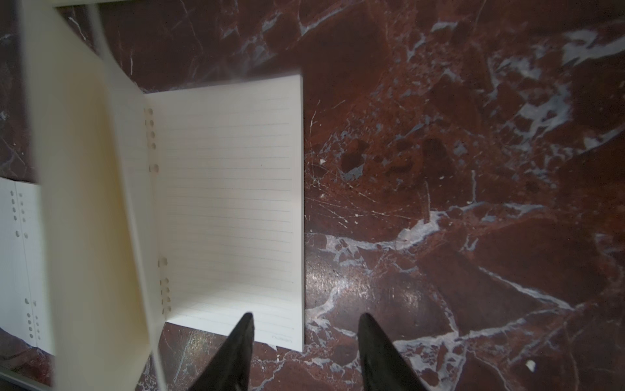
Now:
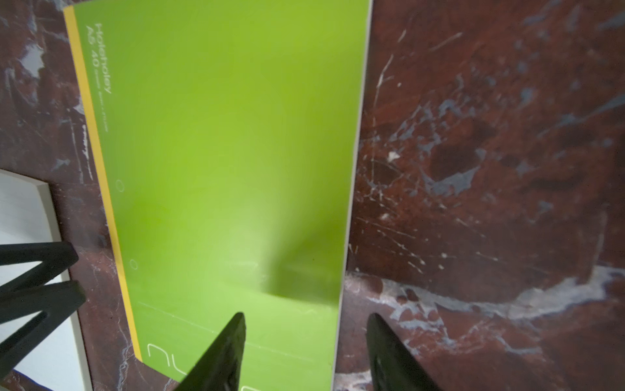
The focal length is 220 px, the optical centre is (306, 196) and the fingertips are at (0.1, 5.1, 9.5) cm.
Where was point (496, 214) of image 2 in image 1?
[378, 188]
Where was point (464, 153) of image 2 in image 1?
[356, 157]
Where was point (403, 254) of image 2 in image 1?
[335, 217]
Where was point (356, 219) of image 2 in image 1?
[307, 199]
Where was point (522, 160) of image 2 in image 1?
[383, 158]
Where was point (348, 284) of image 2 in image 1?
[307, 241]
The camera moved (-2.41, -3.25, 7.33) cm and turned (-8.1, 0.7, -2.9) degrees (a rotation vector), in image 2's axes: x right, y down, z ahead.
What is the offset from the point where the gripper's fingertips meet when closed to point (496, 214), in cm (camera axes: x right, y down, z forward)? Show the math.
In image 1: (378, 188)
Lens distortion: small
Without the rotation = (378, 188) rotated by (8.1, -0.7, 2.9) degrees = (377, 160)
Parallax in x = 377 − 496 = -119 px
Pixels from centre = 377 − 306 = 71 px
Depth = (focal length × move right − pixels from centre × move ahead) / parallax = (220 × (-2.41) − 71 × 7.33) / (-119) = (-530.2 − 520.43) / (-119) = -1050.63 / (-119) = 8.8 cm
Right of the camera = (x − centre x) × depth / focal length = (496 − 306) × 8.8 / 220 = 7.6 cm
Down from the camera = (y − centre y) × depth / focal length = (214 − 196) × 8.8 / 220 = 0.7 cm
From the fingertips = (right, down, depth) − fingertips = (7.6, 0.7, 8.8) − (0.1, 5.1, 9.5) = (7.5, -4.4, -0.7) cm
Is that point where the fingertips would close? no
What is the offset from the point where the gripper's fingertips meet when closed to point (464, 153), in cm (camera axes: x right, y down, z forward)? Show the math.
In image 1: (356, 157)
Lens distortion: small
Without the rotation = (356, 157) rotated by (8.1, -0.7, 2.9) degrees = (358, 127)
Parallax in x = 358 − 464 = -106 px
Pixels from centre = 358 − 306 = 52 px
Depth = (focal length × move right − pixels from centre × move ahead) / parallax = (220 × (-2.41) − 52 × 7.33) / (-106) = (-530.2 − 381.16) / (-106) = -911.36 / (-106) = 8.6 cm
Right of the camera ≈ 6.2 cm
Down from the camera ≈ -1.5 cm
From the fingertips = (right, down, depth) − fingertips = (6.2, -1.5, 8.6) − (0.1, 5.1, 9.5) = (6.1, -6.6, -0.9) cm
Is that point where the fingertips would close? no
